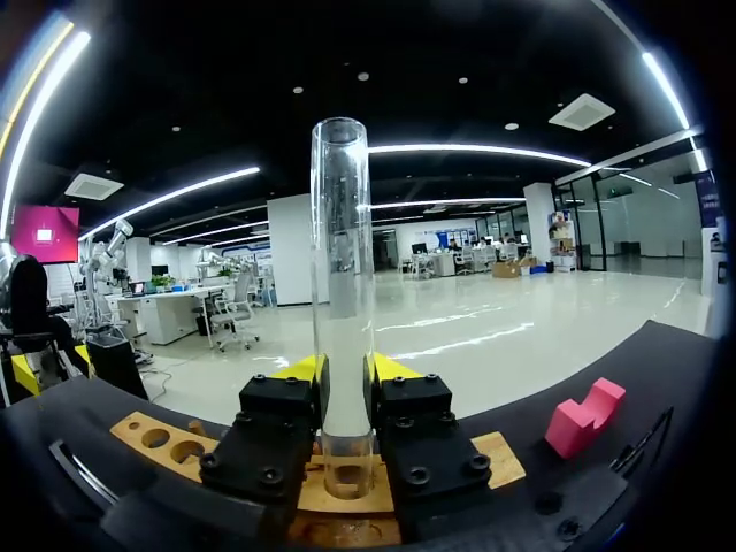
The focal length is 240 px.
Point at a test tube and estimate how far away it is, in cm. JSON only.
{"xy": [343, 292], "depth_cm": 8.8}
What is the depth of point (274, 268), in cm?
489.5
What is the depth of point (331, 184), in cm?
9.0
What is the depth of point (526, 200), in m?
4.876
